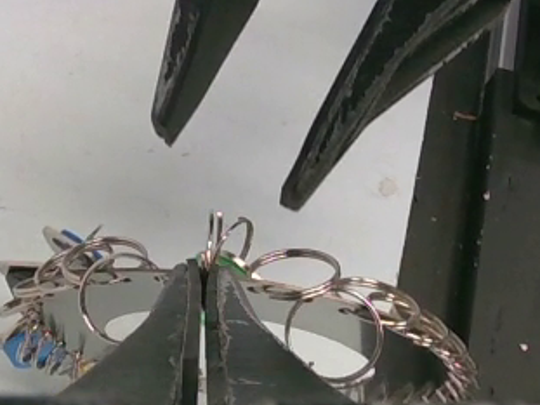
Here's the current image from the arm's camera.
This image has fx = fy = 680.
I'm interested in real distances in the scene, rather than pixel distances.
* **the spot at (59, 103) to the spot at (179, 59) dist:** 26.6 centimetres
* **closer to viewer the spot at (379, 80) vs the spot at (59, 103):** The spot at (379, 80)
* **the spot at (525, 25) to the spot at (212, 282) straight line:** 40.4 centimetres
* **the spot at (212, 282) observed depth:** 13.4 centimetres
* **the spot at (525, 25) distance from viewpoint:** 46.9 centimetres
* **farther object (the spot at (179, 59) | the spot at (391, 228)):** The spot at (391, 228)
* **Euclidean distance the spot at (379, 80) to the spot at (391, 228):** 26.2 centimetres
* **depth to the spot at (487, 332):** 38.0 centimetres
